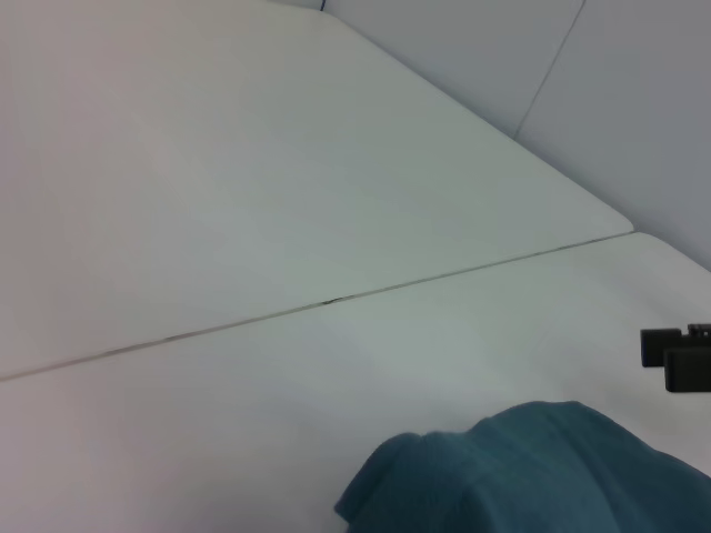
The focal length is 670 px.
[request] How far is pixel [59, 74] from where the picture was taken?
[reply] 0.554 meters
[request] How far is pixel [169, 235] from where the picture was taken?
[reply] 0.422 meters
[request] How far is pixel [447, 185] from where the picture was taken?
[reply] 0.653 meters
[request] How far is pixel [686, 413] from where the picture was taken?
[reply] 0.465 meters
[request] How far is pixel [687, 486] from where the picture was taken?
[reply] 0.351 meters
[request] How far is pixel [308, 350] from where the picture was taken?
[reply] 0.379 meters
